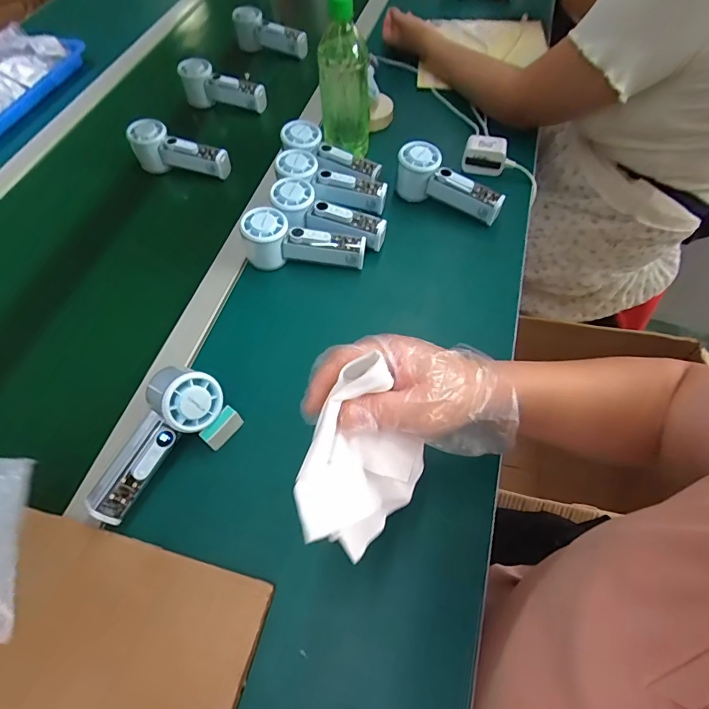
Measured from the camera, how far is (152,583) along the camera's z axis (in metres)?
0.36

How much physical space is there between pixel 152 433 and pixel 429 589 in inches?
11.27

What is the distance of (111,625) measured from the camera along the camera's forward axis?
338 mm

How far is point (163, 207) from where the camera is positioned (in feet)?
2.29

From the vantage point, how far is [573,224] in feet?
2.56

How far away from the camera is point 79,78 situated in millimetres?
867

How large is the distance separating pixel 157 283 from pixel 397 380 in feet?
1.69

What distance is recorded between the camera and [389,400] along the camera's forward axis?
277mm

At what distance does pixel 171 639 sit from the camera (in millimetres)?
339

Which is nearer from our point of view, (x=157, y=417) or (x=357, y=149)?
(x=157, y=417)

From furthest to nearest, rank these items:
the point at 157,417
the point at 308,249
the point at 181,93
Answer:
the point at 181,93, the point at 308,249, the point at 157,417

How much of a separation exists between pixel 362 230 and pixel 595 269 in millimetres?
523

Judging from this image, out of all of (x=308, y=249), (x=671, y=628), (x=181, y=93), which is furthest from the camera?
(x=181, y=93)

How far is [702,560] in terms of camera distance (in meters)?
0.23

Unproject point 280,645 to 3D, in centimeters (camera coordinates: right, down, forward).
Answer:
(-6.0, 23.6, 35.3)

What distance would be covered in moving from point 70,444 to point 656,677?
618 mm

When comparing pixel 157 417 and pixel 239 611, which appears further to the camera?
pixel 157 417

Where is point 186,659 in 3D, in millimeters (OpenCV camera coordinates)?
(-130, 235, 336)

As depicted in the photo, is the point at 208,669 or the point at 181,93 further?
the point at 181,93

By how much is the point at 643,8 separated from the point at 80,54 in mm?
978

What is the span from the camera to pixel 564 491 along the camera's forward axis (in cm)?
70.3

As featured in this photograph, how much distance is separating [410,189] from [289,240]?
0.631 feet

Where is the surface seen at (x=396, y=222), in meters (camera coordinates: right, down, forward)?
(0.061, -0.191, 0.634)
